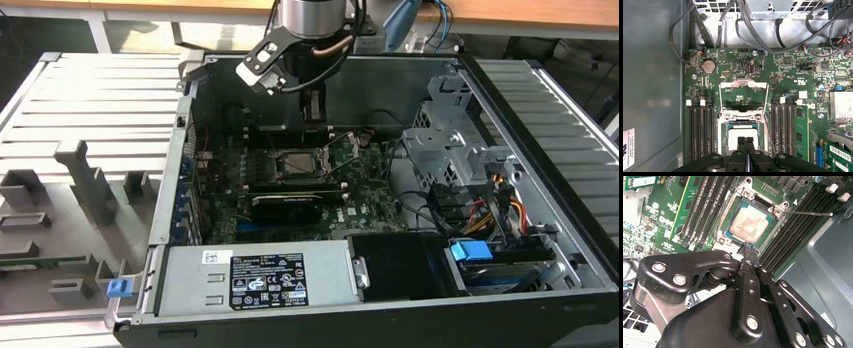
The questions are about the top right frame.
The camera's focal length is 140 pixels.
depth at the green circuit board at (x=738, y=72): 223 millimetres.
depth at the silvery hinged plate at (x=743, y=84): 214 millimetres.
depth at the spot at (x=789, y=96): 220 millimetres.
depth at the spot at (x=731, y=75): 223 millimetres.
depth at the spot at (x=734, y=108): 220 millimetres.
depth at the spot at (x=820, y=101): 219 millimetres.
